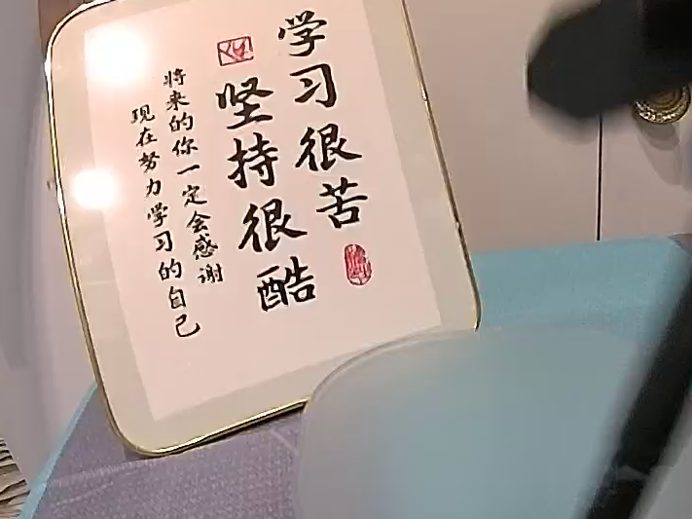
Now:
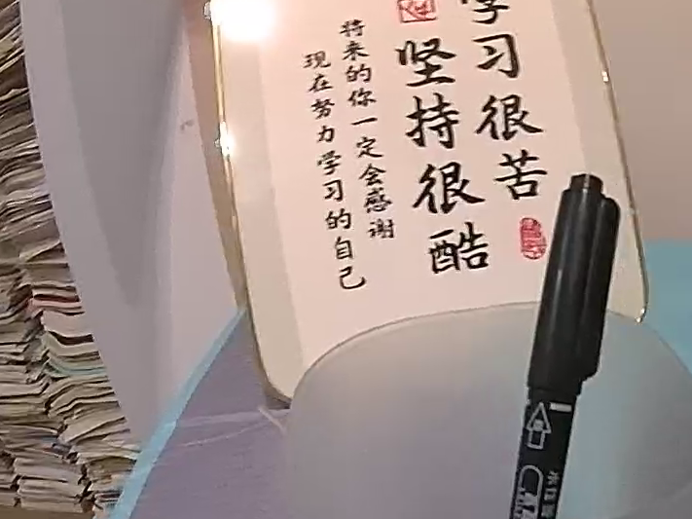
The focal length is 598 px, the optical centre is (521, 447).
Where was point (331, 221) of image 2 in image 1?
[163, 272]
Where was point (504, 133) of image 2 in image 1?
[323, 164]
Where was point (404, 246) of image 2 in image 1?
[233, 288]
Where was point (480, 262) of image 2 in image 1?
[307, 294]
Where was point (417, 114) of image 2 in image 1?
[237, 156]
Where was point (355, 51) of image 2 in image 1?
[178, 100]
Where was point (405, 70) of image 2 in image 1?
[225, 113]
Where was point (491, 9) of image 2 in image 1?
[308, 40]
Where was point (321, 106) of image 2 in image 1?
[148, 159]
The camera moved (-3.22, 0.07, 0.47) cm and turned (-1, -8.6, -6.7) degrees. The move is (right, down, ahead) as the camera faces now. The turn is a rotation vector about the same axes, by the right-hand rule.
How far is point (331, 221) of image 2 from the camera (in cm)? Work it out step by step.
In image 1: (163, 272)
Lens distortion: too large to triangulate
Depth by eye: about 24.3 cm
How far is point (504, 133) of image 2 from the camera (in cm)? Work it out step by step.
In image 1: (323, 164)
Lens distortion: too large to triangulate
Depth by eye: about 25.7 cm
